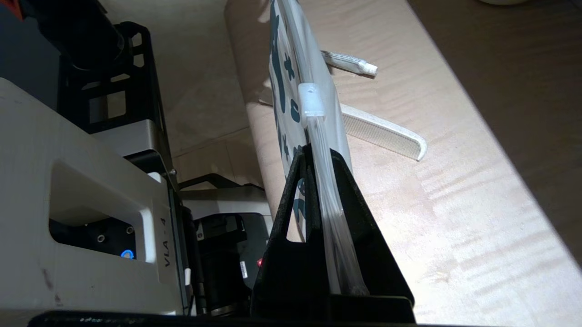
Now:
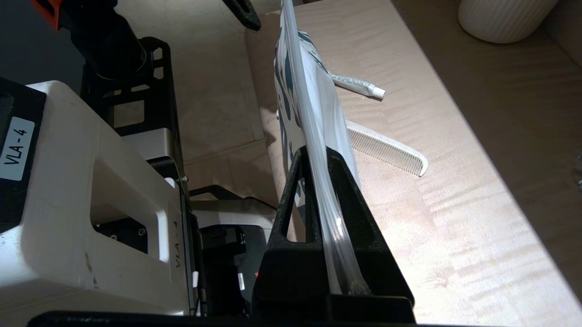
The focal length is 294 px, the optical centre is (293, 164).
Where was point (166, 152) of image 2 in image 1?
[150, 145]
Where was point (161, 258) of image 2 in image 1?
[147, 259]
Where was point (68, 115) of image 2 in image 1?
[12, 116]
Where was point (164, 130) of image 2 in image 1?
[147, 121]
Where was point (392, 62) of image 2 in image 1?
[385, 34]
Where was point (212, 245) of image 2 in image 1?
[213, 235]
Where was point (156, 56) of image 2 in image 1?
[135, 42]
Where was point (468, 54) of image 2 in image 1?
[470, 20]
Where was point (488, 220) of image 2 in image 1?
[493, 206]
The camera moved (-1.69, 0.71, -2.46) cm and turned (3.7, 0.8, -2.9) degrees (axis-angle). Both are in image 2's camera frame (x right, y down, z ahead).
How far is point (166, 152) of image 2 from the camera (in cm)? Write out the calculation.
Match in image 1: (150, 145)
Lens distortion: small
With the camera's turn undone = (150, 145) rotated by (-3.7, -0.8, 2.9) degrees = (146, 157)
Disparity in x = 146 − 166 = -20 px
Pixels from centre = 146 − 293 = -147 px
Depth = (focal length × move right − pixels from centre × move ahead) ÷ disparity = (294 × (-1.69) − (-147) × (-2.46)) ÷ (-20) = (-496.86 − 361.62) ÷ (-20) = -858.48 ÷ (-20) = 42.9 cm
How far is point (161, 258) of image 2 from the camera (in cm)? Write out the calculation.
Match in image 1: (147, 259)
Lens distortion: small
With the camera's turn undone = (147, 259) rotated by (-3.7, -0.8, 2.9) degrees = (133, 273)
Disparity in x = 133 − 161 = -28 px
Pixels from centre = 133 − 293 = -160 px
Depth = (focal length × move right − pixels from centre × move ahead) ÷ disparity = (294 × (-1.69) − (-160) × (-2.46)) ÷ (-28) = (-496.86 − 393.6) ÷ (-28) = -890.46 ÷ (-28) = 31.8 cm
